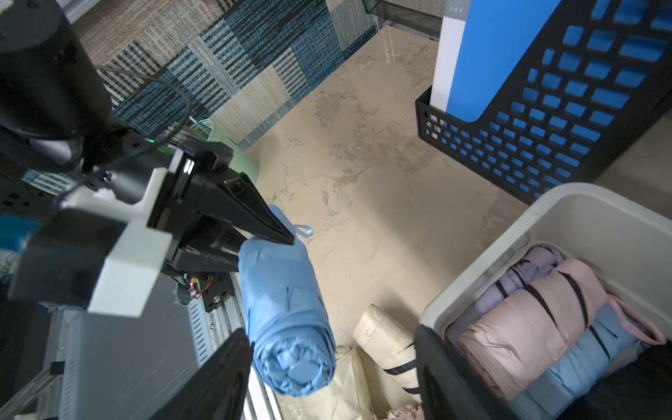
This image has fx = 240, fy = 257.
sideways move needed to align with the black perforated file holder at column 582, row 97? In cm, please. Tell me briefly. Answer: Approximately 22.6 cm right.
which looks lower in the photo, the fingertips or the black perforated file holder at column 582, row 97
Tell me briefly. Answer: In the photo, the fingertips appear lower than the black perforated file holder at column 582, row 97.
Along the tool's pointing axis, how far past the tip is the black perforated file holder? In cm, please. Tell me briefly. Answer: The black perforated file holder is 17.3 cm ahead.
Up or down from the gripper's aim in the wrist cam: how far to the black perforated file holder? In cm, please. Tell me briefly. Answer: 7.6 cm up in the tool frame.
